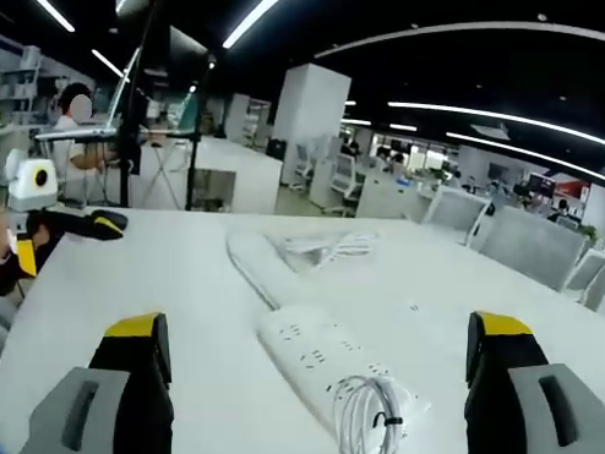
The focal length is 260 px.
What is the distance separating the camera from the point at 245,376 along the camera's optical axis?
23.6cm

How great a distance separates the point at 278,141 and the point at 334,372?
5.21 m

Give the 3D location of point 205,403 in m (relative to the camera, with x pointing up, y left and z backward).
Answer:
(-0.168, 0.093, -0.190)

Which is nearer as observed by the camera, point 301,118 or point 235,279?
point 235,279

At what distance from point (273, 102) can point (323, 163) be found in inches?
89.79

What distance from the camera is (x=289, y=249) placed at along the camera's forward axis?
521 millimetres

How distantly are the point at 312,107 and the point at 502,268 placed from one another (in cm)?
470.7

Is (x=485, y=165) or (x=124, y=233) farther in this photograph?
(x=485, y=165)

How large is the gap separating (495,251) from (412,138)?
425.0 centimetres

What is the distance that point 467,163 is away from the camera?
13.882ft

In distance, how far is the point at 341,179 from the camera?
12.312ft

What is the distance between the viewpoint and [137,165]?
1666 millimetres

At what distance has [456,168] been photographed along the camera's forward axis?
4.24 m

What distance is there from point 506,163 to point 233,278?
538.9 centimetres

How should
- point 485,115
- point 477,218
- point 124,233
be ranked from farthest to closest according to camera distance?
point 485,115
point 477,218
point 124,233

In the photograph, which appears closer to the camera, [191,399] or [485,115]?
[191,399]

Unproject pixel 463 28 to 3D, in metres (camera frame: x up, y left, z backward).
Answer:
(2.065, -1.680, -1.715)

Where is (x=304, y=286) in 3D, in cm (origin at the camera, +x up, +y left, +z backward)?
(-10.3, -0.2, -43.4)

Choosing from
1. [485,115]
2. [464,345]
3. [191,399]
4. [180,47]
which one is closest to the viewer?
[191,399]

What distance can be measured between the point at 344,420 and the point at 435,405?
0.12 meters

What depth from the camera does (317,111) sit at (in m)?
4.71

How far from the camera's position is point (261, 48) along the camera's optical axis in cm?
423.4

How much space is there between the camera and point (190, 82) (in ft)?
4.56
